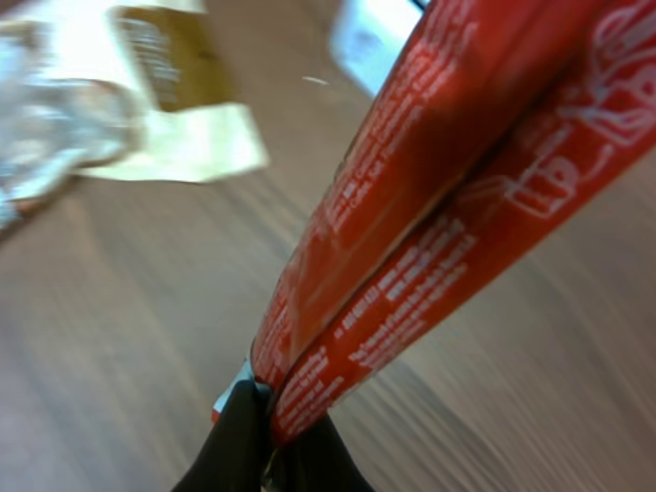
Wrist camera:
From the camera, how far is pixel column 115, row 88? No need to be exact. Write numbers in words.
twenty-five centimetres

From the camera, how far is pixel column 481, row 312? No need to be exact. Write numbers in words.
twenty-nine centimetres

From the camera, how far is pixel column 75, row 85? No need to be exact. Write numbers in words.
twenty-five centimetres

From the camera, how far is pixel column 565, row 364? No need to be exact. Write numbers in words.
thirty centimetres

